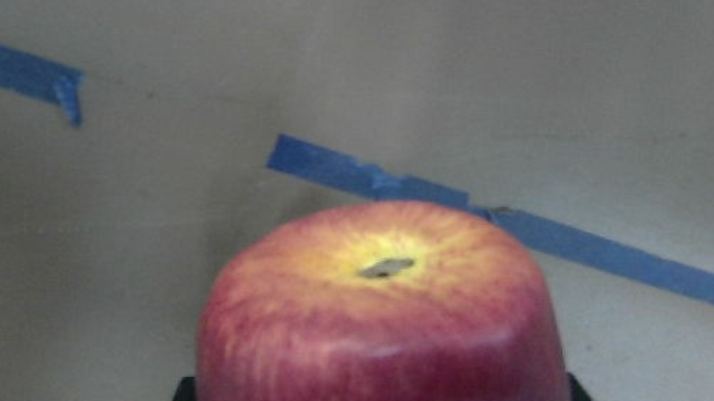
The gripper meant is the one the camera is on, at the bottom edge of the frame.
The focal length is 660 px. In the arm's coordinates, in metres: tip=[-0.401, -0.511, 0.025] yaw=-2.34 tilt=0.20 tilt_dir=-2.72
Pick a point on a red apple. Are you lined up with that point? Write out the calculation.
Red apple: pixel (380, 363)
Where the gripper would land: (373, 399)
Gap right in the image ≈ -0.003 m
Gap up in the image ≈ 0.020 m
Image right, in the arm's axes = (cos(yaw), sin(yaw)) = (cos(-2.34), sin(-2.34)) = (-0.696, -0.718)
Image up, in the arm's axes = (-sin(yaw), cos(yaw)) = (0.718, -0.696)
Move = gap right * image right + gap up * image up = -0.003 * (-0.696, -0.718) + 0.020 * (0.718, -0.696) = (0.016, -0.012) m
Target = tip + move = (-0.401, -0.511) + (0.016, -0.012) = (-0.385, -0.523) m
Distance to move = sqrt(0.016^2 + (-0.012)^2) = 0.02000 m
Lined up (within 0.02 m)? 0.02000 >= 0.02, so no
